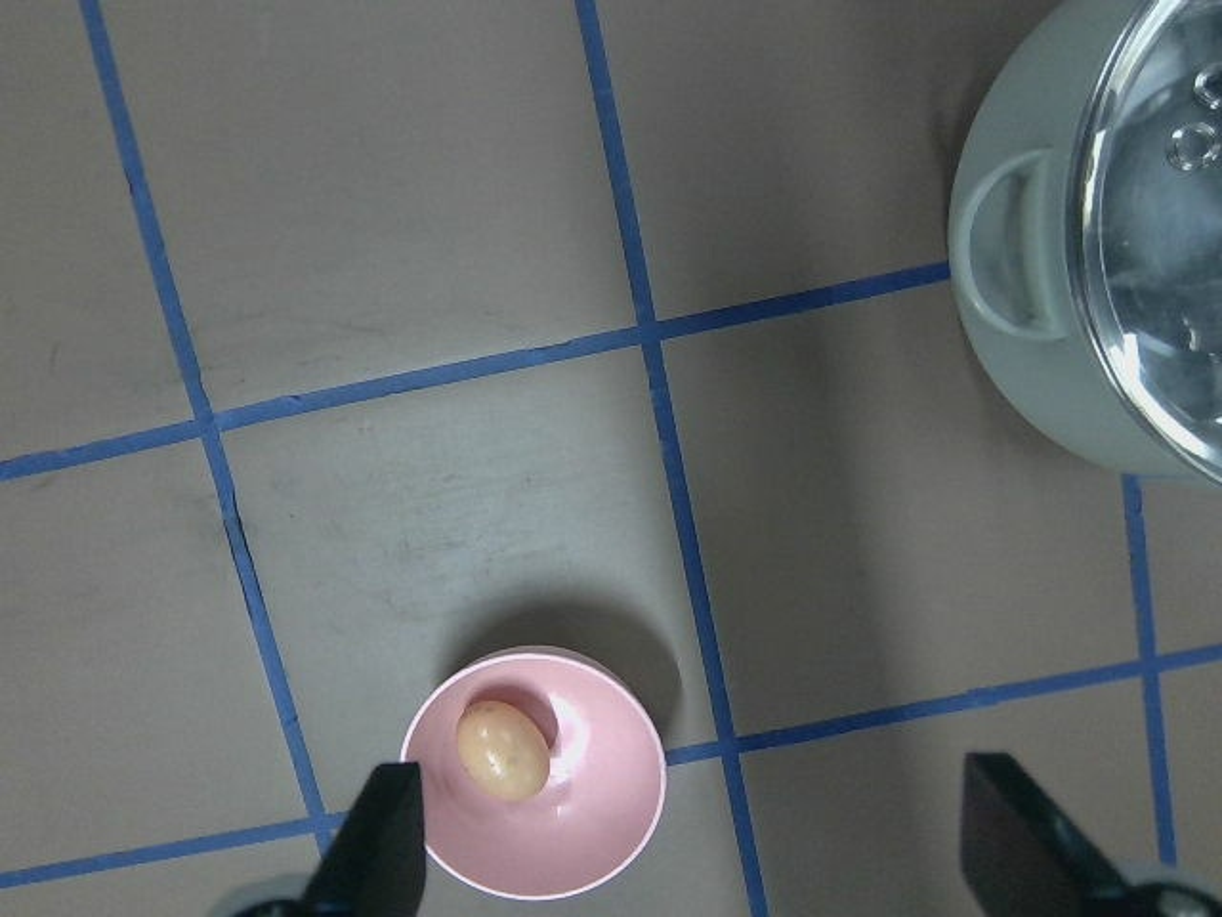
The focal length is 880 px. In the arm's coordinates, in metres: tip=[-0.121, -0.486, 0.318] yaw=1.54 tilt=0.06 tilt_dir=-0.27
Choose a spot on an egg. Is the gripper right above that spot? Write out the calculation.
Egg: pixel (503, 749)
Where the gripper would land: (647, 473)
Gap right in the picture ~ -0.077 m
Gap up in the picture ~ -0.139 m
Picture right, in the arm's axes = (cos(yaw), sin(yaw)) = (cos(1.54), sin(1.54)) = (0.031, 1.000)
Picture up, in the arm's axes = (-sin(yaw), cos(yaw)) = (-1.000, 0.031)
Move = gap right * picture right + gap up * picture up = -0.077 * (0.031, 1.000) + (-0.139) * (-1.000, 0.031) = (0.137, -0.081) m
New position = tip + move = (-0.121, -0.486) + (0.137, -0.081) = (0.016, -0.567) m
Length of the move = sqrt(0.137**2 + (-0.081)**2) = 0.159 m
Lined up (within 0.02 m)? 0.159 >= 0.02, so no
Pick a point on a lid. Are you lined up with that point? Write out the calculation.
Lid: pixel (1156, 65)
Where the gripper would land: (647, 473)
Gap right in the picture ~ 0.183 m
Gap up in the picture ~ 0.173 m
Picture right, in the arm's axes = (cos(yaw), sin(yaw)) = (cos(1.54), sin(1.54)) = (0.031, 1.000)
Picture up, in the arm's axes = (-sin(yaw), cos(yaw)) = (-1.000, 0.031)
Move = gap right * picture right + gap up * picture up = 0.183 * (0.031, 1.000) + 0.173 * (-1.000, 0.031) = (-0.167, 0.188) m
New position = tip + move = (-0.121, -0.486) + (-0.167, 0.188) = (-0.288, -0.298) m
Length of the move = sqrt((-0.167)**2 + 0.188**2) = 0.251 m
Lined up (within 0.02 m)? 0.251 >= 0.02, so no
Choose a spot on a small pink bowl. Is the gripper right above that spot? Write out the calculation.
Small pink bowl: pixel (548, 845)
Where the gripper would land: (647, 473)
Gap right in the picture ~ -0.055 m
Gap up in the picture ~ -0.201 m
Picture right, in the arm's axes = (cos(yaw), sin(yaw)) = (cos(1.54), sin(1.54)) = (0.031, 1.000)
Picture up, in the arm's axes = (-sin(yaw), cos(yaw)) = (-1.000, 0.031)
Move = gap right * picture right + gap up * picture up = -0.055 * (0.031, 1.000) + (-0.201) * (-1.000, 0.031) = (0.199, -0.061) m
New position = tip + move = (-0.121, -0.486) + (0.199, -0.061) = (0.078, -0.547) m
Length of the move = sqrt(0.199**2 + (-0.061)**2) = 0.208 m
Lined up (within 0.02 m)? 0.208 >= 0.02, so no
